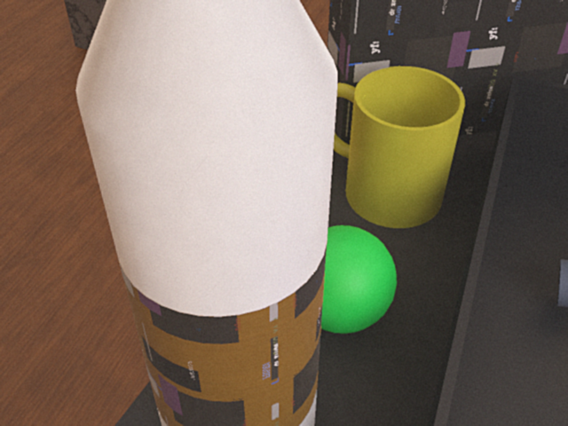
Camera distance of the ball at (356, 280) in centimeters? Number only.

39.1

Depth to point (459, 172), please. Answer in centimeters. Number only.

54.5

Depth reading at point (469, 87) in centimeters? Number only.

54.2

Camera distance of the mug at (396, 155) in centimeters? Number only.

45.4

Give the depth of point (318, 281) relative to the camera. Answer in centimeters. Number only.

28.0

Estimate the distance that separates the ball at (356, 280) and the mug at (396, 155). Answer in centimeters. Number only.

10.5

